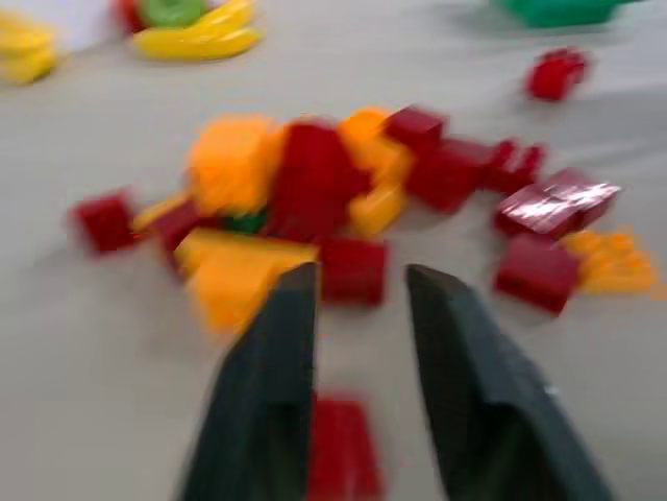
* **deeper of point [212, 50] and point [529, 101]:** Point [212, 50].
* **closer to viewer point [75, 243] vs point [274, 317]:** Point [274, 317].
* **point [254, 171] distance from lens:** 19.3cm.
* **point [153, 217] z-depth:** 21.4cm.
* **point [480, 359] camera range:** 6.3cm.
